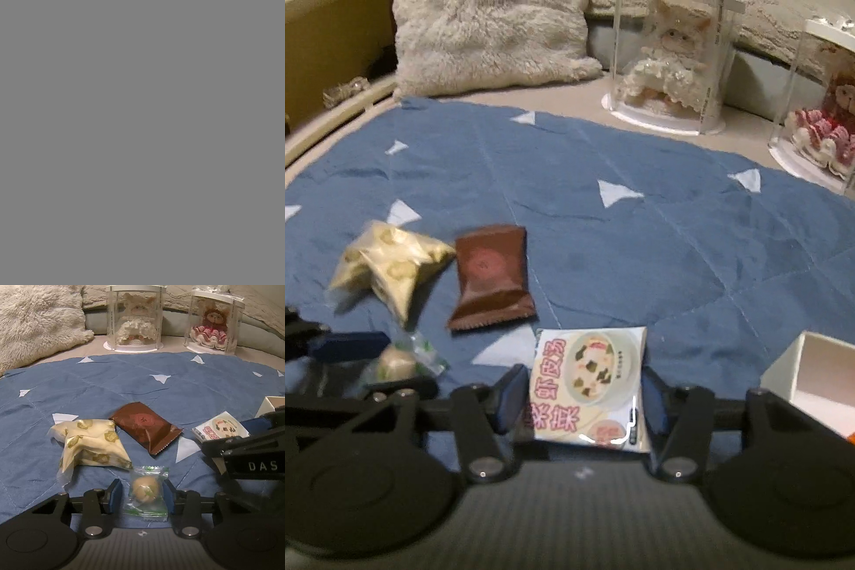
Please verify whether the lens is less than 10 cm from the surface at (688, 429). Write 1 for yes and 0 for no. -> 1
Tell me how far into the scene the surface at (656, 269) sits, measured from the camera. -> About 21.2 cm.
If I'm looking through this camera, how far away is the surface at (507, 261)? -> It's about 21.6 cm away.
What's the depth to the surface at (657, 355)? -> 17.4 cm.
